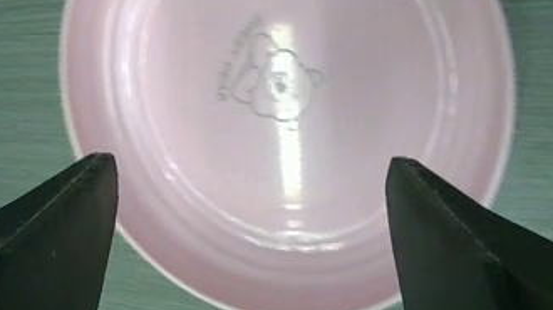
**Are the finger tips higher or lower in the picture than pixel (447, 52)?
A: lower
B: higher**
A: lower

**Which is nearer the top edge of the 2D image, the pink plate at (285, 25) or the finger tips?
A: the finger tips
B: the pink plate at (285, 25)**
B: the pink plate at (285, 25)

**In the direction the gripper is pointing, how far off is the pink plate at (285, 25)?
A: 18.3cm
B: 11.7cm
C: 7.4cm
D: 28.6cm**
B: 11.7cm

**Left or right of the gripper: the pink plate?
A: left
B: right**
B: right

